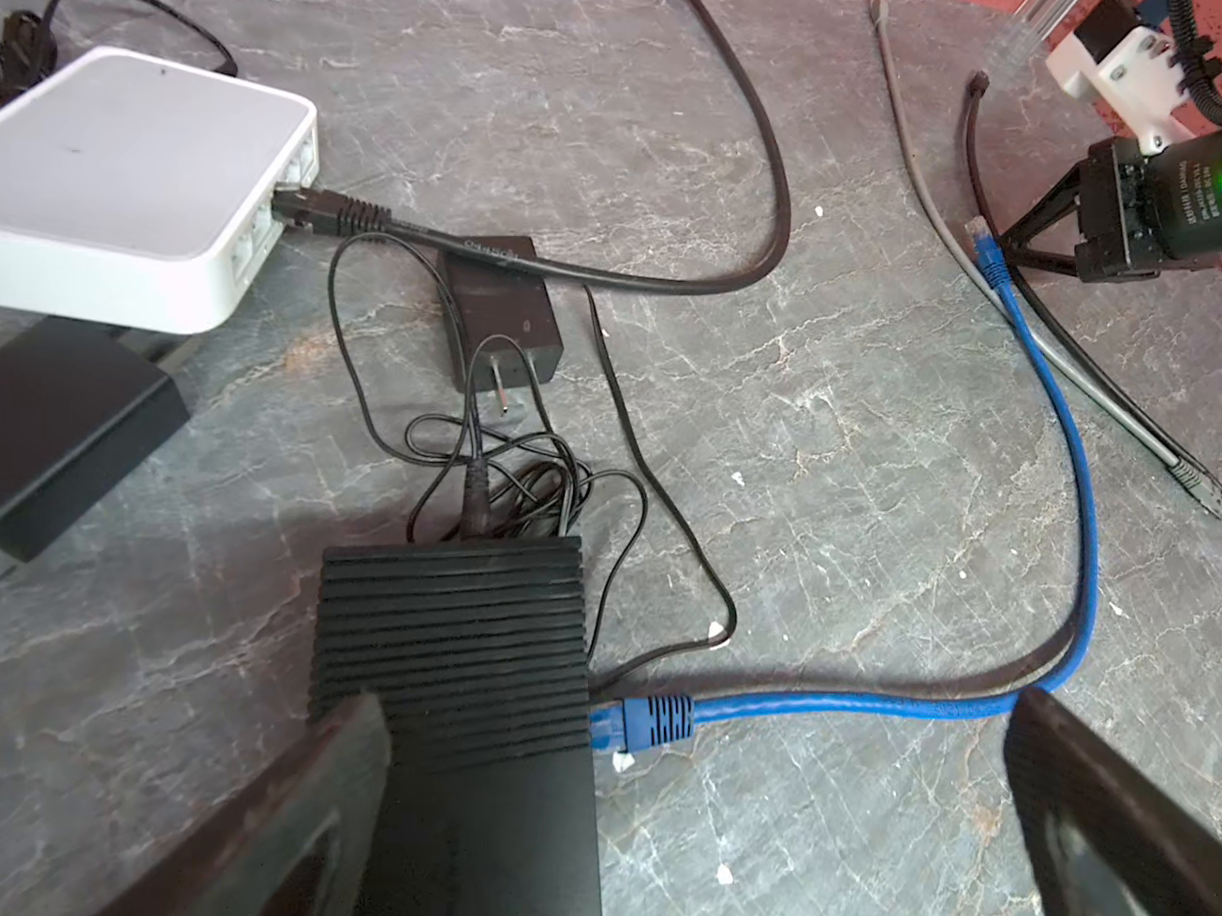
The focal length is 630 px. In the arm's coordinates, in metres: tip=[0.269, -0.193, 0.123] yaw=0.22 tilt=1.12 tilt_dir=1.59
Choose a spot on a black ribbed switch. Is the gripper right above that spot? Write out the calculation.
Black ribbed switch: at (454, 664)
Spot straight below the gripper: (557, 780)
Error right in the picture ~ -0.030 m
Error up in the picture ~ 0.023 m
Picture right, in the arm's axes = (cos(yaw), sin(yaw)) = (cos(0.22), sin(0.22)) = (0.976, 0.218)
Picture up, in the arm's axes = (-sin(yaw), cos(yaw)) = (-0.218, 0.976)
Move = error right * picture right + error up * picture up = -0.030 * (0.976, 0.218) + 0.023 * (-0.218, 0.976) = (-0.034, 0.016) m
Target = tip + move = (0.269, -0.193) + (-0.034, 0.016) = (0.235, -0.177) m
Length of the move = sqrt((-0.034)**2 + 0.016**2) = 0.038 m
Lined up (within 0.02 m)? 0.038 >= 0.02, so no
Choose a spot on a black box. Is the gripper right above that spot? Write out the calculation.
Black box: at (16, 433)
Spot straight below the gripper: (557, 780)
Error right in the picture ~ -0.140 m
Error up in the picture ~ 0.065 m
Picture right, in the arm's axes = (cos(yaw), sin(yaw)) = (cos(0.22), sin(0.22)) = (0.976, 0.218)
Picture up, in the arm's axes = (-sin(yaw), cos(yaw)) = (-0.218, 0.976)
Move = error right * picture right + error up * picture up = -0.140 * (0.976, 0.218) + 0.065 * (-0.218, 0.976) = (-0.151, 0.033) m
Target = tip + move = (0.269, -0.193) + (-0.151, 0.033) = (0.118, -0.160) m
Length of the move = sqrt((-0.151)**2 + 0.033**2) = 0.155 m
Lined up (within 0.02 m)? 0.155 >= 0.02, so no
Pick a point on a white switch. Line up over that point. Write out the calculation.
White switch: at (94, 189)
Spot straight below the gripper: (557, 780)
Error right in the picture ~ -0.146 m
Error up in the picture ~ 0.126 m
Picture right, in the arm's axes = (cos(yaw), sin(yaw)) = (cos(0.22), sin(0.22)) = (0.976, 0.218)
Picture up, in the arm's axes = (-sin(yaw), cos(yaw)) = (-0.218, 0.976)
Move = error right * picture right + error up * picture up = -0.146 * (0.976, 0.218) + 0.126 * (-0.218, 0.976) = (-0.170, 0.091) m
Target = tip + move = (0.269, -0.193) + (-0.170, 0.091) = (0.099, -0.102) m
Length of the move = sqrt((-0.170)**2 + 0.091**2) = 0.193 m
Lined up already (within 0.02 m)? 0.193 >= 0.02, so no
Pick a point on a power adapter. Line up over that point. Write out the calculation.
Power adapter: at (498, 316)
Spot straight below the gripper: (557, 780)
Error right in the picture ~ -0.036 m
Error up in the picture ~ 0.131 m
Picture right, in the arm's axes = (cos(yaw), sin(yaw)) = (cos(0.22), sin(0.22)) = (0.976, 0.218)
Picture up, in the arm's axes = (-sin(yaw), cos(yaw)) = (-0.218, 0.976)
Move = error right * picture right + error up * picture up = -0.036 * (0.976, 0.218) + 0.131 * (-0.218, 0.976) = (-0.064, 0.120) m
Target = tip + move = (0.269, -0.193) + (-0.064, 0.120) = (0.205, -0.073) m
Length of the move = sqrt((-0.064)**2 + 0.120**2) = 0.136 m
Lined up already (within 0.02 m)? 0.136 >= 0.02, so no
